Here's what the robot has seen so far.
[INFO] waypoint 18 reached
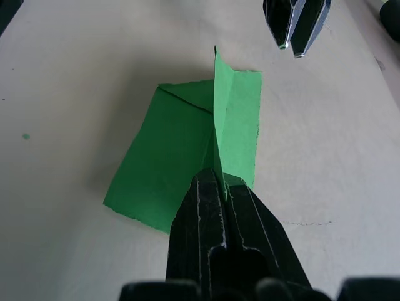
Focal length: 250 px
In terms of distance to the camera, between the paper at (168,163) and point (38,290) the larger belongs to the paper at (168,163).
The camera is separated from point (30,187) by 0.090 m.
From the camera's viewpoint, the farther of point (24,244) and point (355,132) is point (355,132).
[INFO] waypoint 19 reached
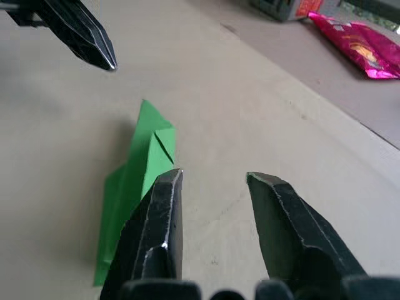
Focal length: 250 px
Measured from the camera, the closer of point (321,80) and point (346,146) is point (346,146).
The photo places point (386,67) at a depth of 0.370 m.
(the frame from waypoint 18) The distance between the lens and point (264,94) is 0.192 m.
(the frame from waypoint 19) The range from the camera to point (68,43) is 0.191 m.
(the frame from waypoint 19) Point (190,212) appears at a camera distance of 0.183 m.
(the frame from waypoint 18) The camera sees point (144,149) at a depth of 0.119 m.
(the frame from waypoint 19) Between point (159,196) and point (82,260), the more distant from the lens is point (82,260).
